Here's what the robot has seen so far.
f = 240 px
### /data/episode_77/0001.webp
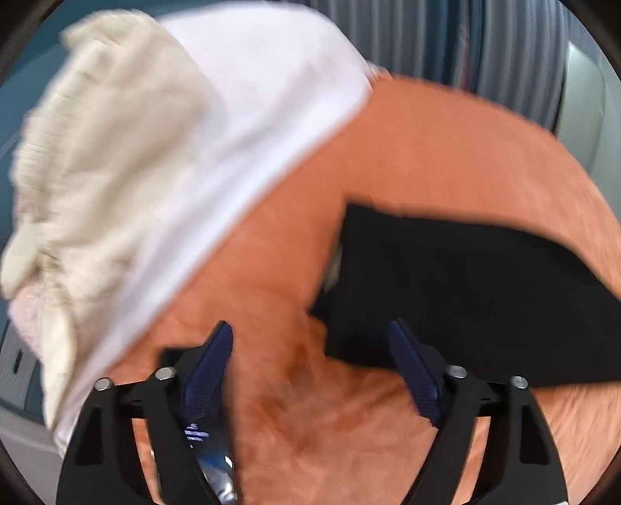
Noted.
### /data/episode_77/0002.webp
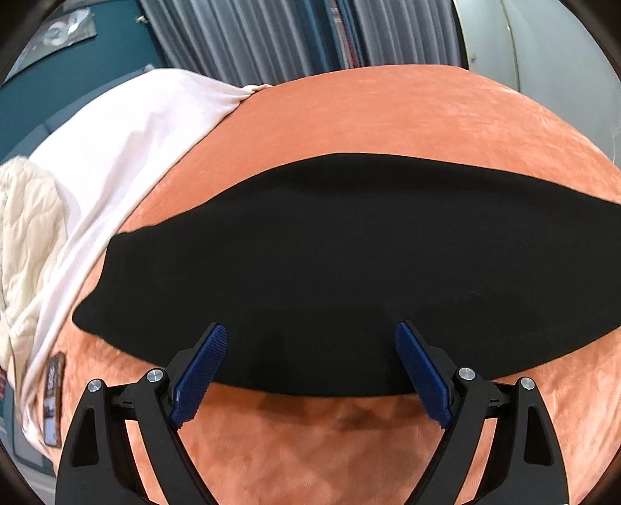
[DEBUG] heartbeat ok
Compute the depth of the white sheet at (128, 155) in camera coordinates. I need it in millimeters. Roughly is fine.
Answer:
453 millimetres.
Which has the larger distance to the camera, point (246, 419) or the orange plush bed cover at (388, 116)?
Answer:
The orange plush bed cover at (388, 116) is the farther one.
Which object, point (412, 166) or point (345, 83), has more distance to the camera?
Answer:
The more distant is point (345, 83).
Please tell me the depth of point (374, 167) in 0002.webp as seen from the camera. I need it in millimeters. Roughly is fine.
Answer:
Its depth is about 221 millimetres.
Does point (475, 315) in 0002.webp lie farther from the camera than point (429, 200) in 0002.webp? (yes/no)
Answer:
No.
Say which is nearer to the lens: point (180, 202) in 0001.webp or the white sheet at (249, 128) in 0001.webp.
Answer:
That would be point (180, 202) in 0001.webp.
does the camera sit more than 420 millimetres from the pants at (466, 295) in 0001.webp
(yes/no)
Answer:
No.
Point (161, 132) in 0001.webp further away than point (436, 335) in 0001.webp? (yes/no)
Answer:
Yes.
